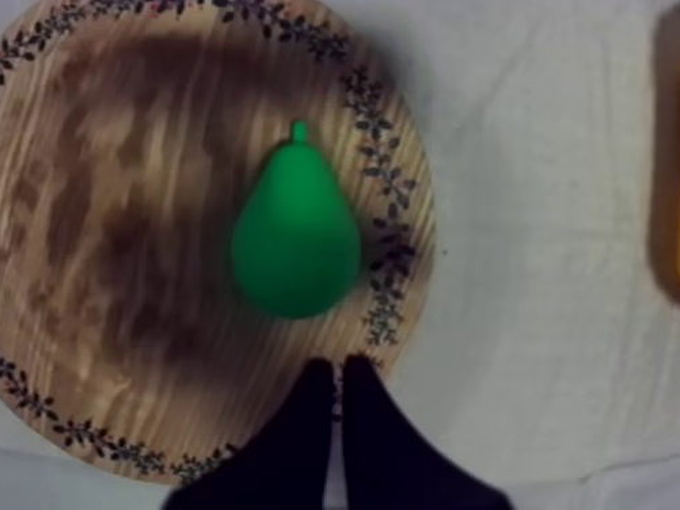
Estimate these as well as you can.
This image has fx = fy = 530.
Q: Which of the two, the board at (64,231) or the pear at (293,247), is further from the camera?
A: the board
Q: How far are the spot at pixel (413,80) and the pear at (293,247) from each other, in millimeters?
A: approximately 118 millimeters
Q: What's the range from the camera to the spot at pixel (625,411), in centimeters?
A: approximately 31.7 centimeters
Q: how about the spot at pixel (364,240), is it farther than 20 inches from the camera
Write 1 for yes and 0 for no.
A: 0
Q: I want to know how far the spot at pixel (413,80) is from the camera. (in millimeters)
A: approximately 273 millimeters
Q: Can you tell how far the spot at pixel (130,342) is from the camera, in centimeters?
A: approximately 28.1 centimeters
